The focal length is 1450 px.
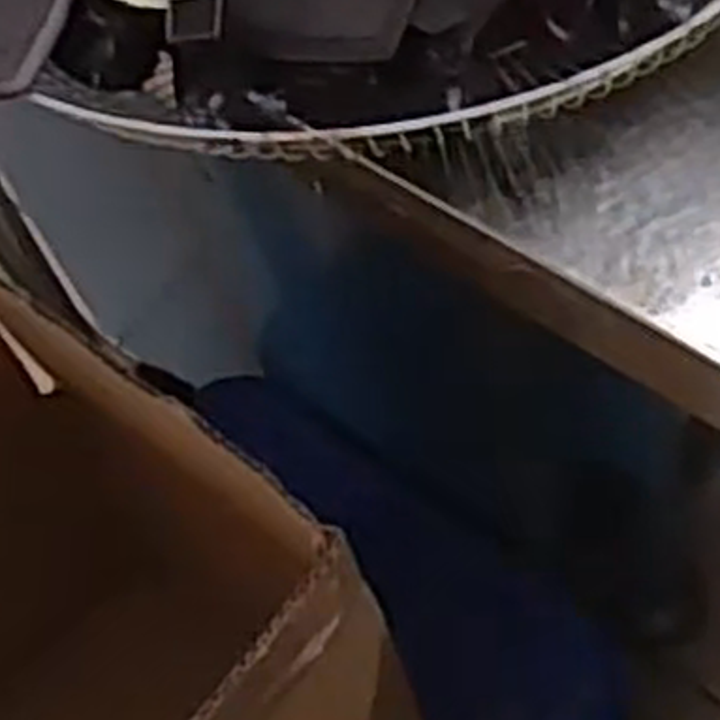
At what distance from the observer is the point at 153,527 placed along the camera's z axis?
96.0cm

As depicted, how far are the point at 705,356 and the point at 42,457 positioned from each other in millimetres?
512

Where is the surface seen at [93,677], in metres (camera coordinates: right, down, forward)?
(-0.169, 0.202, 0.989)

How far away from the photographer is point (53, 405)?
902 millimetres

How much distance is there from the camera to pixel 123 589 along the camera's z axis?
97.4 centimetres

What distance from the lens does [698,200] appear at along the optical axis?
54.9 centimetres

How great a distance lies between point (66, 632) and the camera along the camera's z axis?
97.3 cm

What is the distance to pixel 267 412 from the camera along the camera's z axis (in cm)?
115.7

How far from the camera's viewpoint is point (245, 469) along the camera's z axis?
678mm

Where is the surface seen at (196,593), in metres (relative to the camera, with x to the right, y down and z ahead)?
(-0.104, 0.150, 0.990)

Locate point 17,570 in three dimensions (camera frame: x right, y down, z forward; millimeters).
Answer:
(-206, 126, 939)

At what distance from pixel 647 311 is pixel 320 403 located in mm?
638

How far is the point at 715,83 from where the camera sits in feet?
1.910

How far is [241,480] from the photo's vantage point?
678 millimetres
